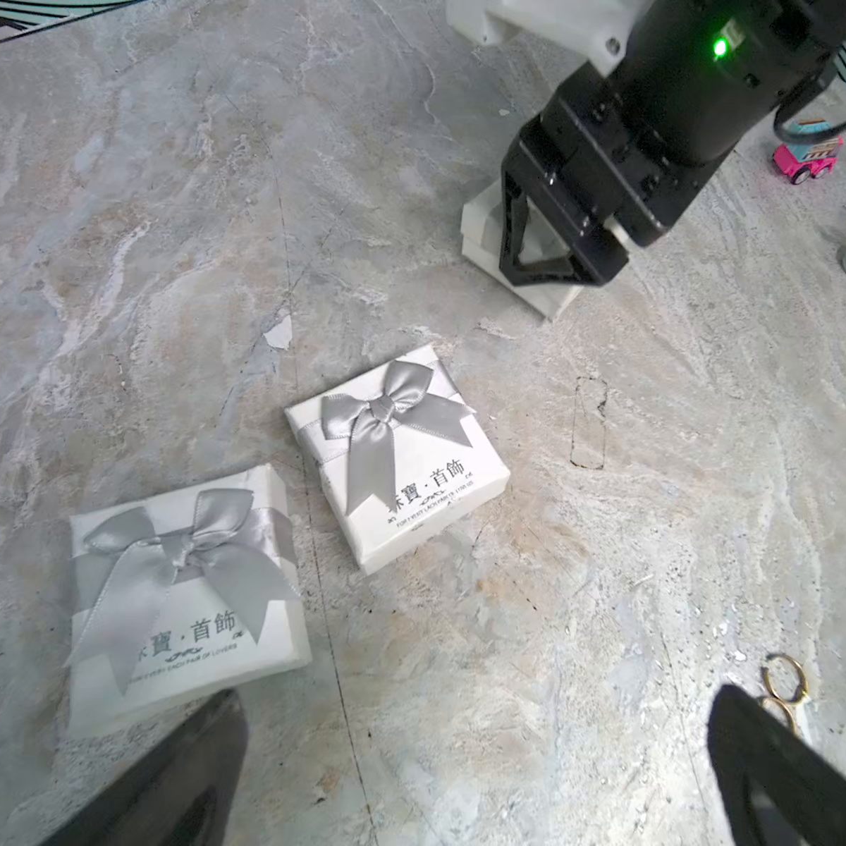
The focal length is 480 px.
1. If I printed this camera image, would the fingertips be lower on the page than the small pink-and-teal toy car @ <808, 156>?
Yes.
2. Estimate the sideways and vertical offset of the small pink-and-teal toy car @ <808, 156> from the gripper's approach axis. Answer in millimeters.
It's 253 millimeters right and 99 millimeters up in the gripper's frame.
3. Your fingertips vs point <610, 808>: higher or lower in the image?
In the image, the fingertips appear higher than point <610, 808>.
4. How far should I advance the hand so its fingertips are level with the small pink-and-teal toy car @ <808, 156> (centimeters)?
That'd be 34.9 centimeters.
